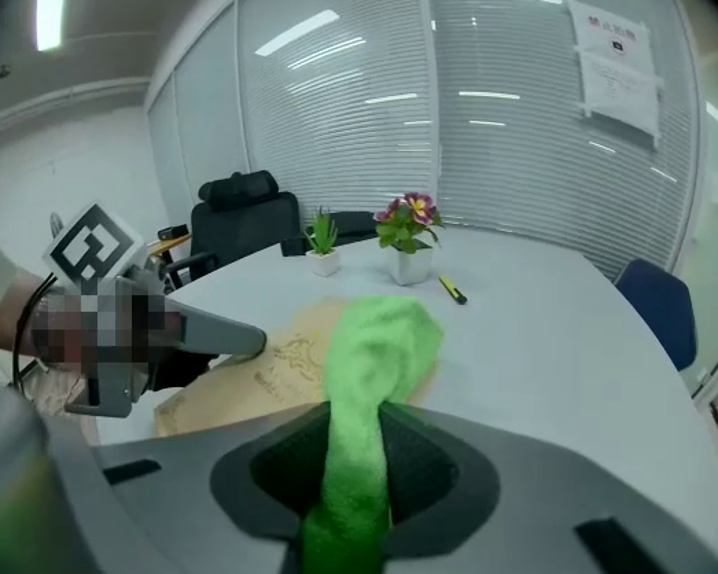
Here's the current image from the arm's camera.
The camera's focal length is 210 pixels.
what depth is the cloth @ (379, 345) at
Measure in meters. Answer in a sentence.
Answer:
The cloth @ (379, 345) has a depth from the camera of 0.114 metres.
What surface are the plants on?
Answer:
They are on a white table.
please estimate depth for the spot @ (262, 365)
Measure in meters. Tell me briefly.
Answer:
The spot @ (262, 365) appears at a camera distance of 0.158 metres.
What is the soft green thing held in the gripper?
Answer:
It is a cloth.
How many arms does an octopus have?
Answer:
Eight arms.
closer to camera: the spot at (471, 205) or the spot at (326, 140)? Answer in a sentence.
Answer:
Looking at the spot at (471, 205) and the spot at (326, 140), the camera sits closer to the spot at (471, 205).
How far do you reckon the cloth @ (379, 345) is from the spot @ (262, 365)? Measure in meters. Answer in a sentence.
Answer:
Taking depth into account, the cloth @ (379, 345) and the spot @ (262, 365) are 0.108 metres apart.
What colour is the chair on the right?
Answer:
Dark blue.
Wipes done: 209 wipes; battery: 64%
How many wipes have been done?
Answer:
209 wipes have been done.
